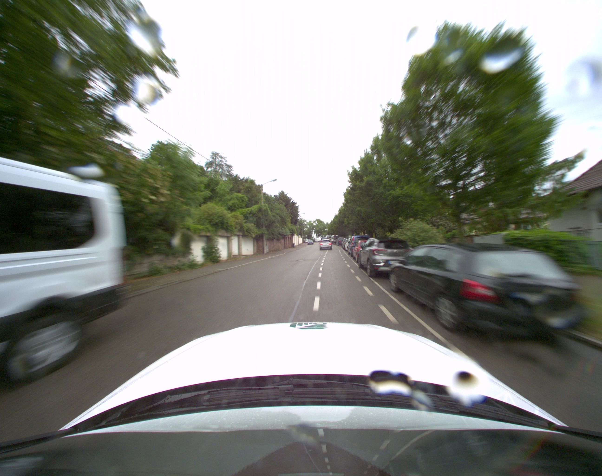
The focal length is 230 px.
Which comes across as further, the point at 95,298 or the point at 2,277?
the point at 95,298

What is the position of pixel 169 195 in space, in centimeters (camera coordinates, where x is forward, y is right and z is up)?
(939, -564, 170)

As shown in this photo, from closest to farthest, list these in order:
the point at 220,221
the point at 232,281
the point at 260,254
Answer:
the point at 232,281
the point at 220,221
the point at 260,254

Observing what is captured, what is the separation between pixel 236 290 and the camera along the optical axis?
6965mm

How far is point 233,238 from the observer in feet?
67.0

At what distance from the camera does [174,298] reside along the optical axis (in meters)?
6.14

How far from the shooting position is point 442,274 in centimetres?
396

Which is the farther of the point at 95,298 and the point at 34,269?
the point at 95,298

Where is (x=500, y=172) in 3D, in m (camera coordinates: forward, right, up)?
(6.20, 5.37, 1.75)

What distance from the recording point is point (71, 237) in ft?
9.74

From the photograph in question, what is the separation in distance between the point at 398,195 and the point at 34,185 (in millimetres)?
13390

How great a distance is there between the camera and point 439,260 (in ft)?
15.0

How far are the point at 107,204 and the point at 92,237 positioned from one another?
0.60 meters

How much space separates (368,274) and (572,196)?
11.4 metres

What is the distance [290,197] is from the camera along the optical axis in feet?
185

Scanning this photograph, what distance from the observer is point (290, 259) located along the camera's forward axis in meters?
18.2

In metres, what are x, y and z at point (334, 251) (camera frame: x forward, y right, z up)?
(25.88, 3.34, -1.71)

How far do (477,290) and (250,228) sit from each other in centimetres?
2300

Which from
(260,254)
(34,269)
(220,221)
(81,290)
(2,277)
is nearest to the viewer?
(2,277)

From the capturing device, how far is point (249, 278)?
9021 millimetres

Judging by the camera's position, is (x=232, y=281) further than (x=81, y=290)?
Yes

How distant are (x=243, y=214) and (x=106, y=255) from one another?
80.4ft

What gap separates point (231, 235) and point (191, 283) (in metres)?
12.7
